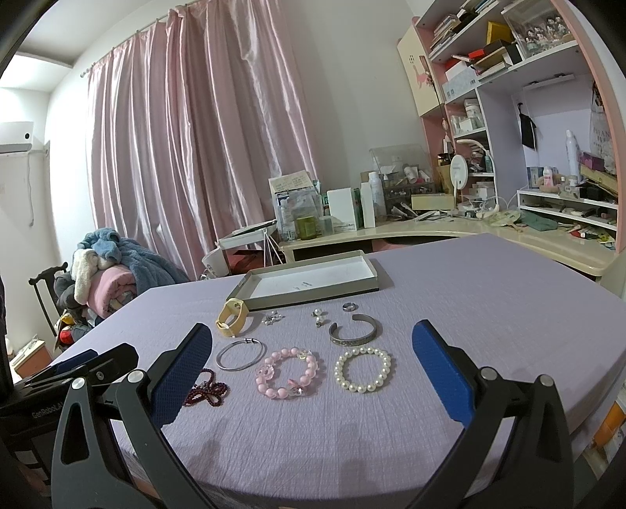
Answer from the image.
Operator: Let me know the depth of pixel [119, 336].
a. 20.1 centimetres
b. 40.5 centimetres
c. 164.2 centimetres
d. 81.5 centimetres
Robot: b.
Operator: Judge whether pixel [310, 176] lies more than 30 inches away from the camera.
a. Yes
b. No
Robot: a.
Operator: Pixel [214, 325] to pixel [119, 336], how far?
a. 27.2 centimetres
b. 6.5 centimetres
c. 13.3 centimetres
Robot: a.
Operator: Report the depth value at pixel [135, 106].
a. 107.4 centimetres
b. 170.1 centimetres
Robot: a.
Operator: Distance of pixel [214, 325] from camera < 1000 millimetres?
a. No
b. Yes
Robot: b.
